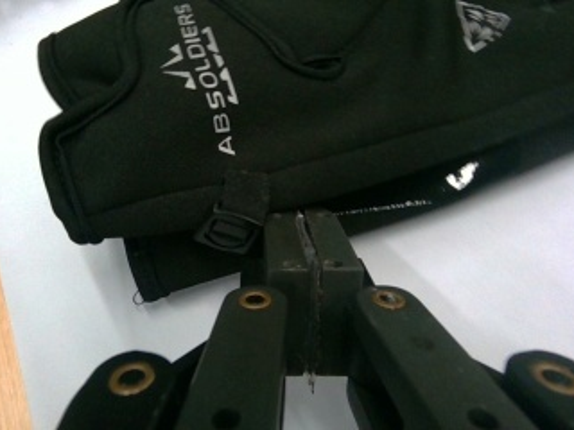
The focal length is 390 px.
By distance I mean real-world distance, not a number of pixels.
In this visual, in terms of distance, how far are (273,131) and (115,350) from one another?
0.082 metres

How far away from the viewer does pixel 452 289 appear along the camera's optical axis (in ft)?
0.382

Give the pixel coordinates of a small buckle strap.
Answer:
(237, 215)

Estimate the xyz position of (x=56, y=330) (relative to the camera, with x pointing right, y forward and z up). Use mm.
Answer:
(-74, 121, -37)

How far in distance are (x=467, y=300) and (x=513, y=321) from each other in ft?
0.041

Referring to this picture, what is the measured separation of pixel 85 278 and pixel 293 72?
0.096 meters

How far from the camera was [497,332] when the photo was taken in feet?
0.350

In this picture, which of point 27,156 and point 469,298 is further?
point 27,156

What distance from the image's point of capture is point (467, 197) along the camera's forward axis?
120 millimetres

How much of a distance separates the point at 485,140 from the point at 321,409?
3.06 inches

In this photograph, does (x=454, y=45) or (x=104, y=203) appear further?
(x=454, y=45)

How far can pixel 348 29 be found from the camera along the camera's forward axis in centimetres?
12.1

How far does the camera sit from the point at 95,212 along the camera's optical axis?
10.4cm

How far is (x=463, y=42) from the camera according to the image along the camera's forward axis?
0.127 meters

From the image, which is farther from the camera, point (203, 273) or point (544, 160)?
point (544, 160)

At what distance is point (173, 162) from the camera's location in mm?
107

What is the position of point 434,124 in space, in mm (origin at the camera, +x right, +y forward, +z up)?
(39, 105, 24)

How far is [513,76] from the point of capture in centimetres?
12.1
